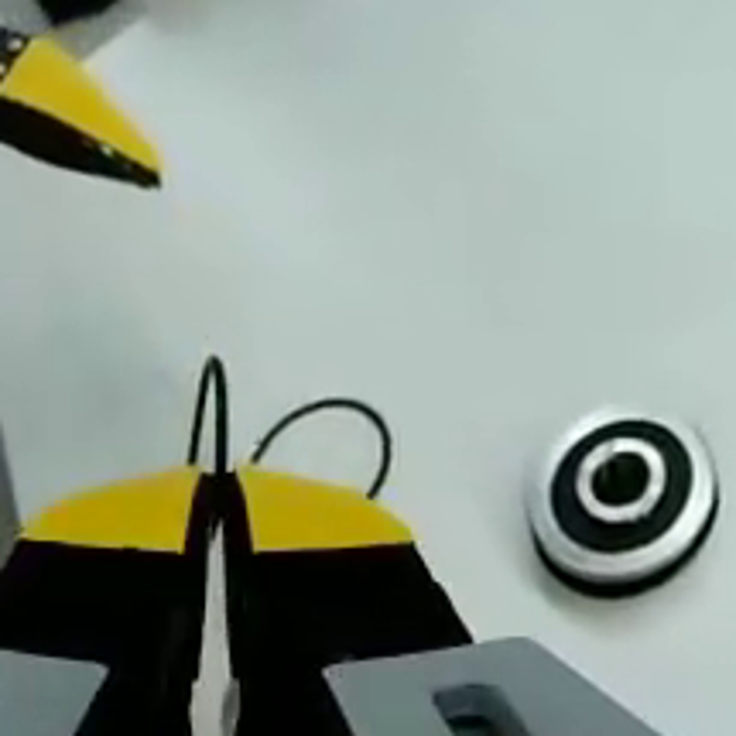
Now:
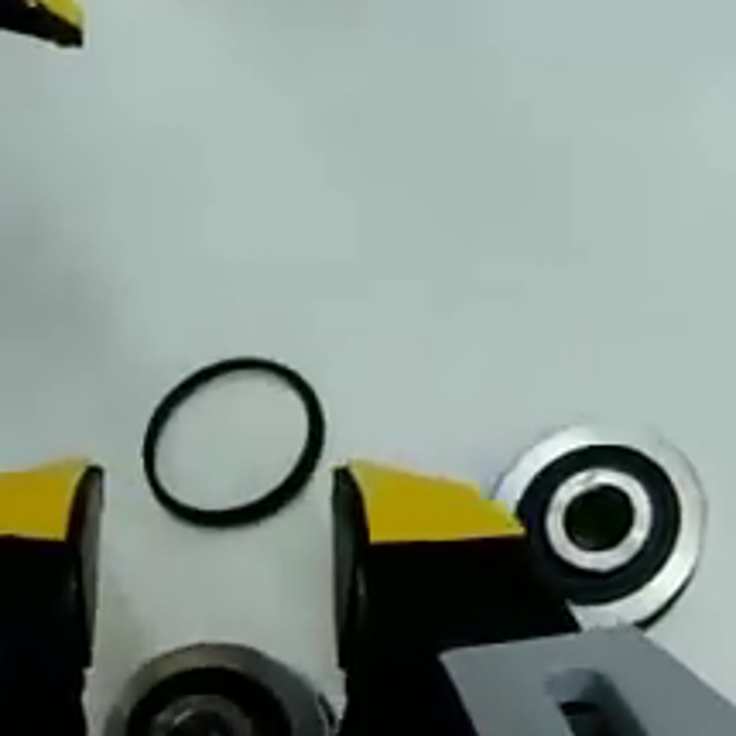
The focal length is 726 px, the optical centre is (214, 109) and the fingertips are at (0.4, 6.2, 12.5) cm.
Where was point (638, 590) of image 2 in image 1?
[659, 537]
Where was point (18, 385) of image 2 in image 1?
[132, 451]
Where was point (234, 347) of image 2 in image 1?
[312, 392]
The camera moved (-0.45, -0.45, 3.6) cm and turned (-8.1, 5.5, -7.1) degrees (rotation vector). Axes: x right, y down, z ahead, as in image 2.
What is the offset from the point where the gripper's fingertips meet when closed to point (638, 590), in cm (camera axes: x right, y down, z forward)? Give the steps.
Same point in image 1: (659, 537)
Lens distortion: too large to triangulate
Depth ≈ 8.6 cm
Right of the camera ≈ 7.1 cm
Down from the camera ≈ 8.1 cm
From the fingertips = (right, down, depth) - fingertips = (7.1, 8.1, 8.6) - (0.4, 6.2, 12.5) = (6.7, 1.9, -3.9) cm
Between the fingers? no
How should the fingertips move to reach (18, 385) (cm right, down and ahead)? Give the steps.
Same point in image 1: (132, 451)
Lens distortion: too large to triangulate
Depth ≈ 19.5 cm
Right of the camera ≈ -5.7 cm
Down from the camera ≈ 8.0 cm
From the fingertips = (right, down, depth) - fingertips = (-5.7, 8.0, 19.5) - (0.4, 6.2, 12.5) = (-6.1, 1.8, 7.0) cm
Between the fingers? no
